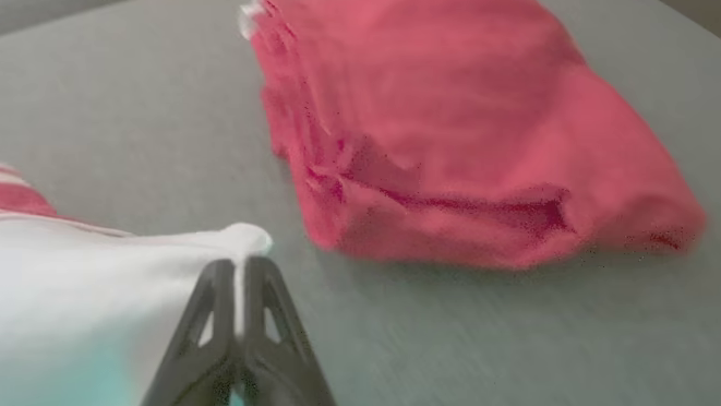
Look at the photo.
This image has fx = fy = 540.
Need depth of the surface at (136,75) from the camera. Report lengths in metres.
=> 0.303 metres
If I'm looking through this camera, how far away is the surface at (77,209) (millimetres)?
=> 228 millimetres
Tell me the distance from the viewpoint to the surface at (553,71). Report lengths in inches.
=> 10.2 inches
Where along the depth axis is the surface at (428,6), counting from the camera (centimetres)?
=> 25.9 centimetres
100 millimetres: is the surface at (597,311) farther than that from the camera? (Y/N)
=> Y
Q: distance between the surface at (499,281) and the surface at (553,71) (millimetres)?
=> 101 millimetres
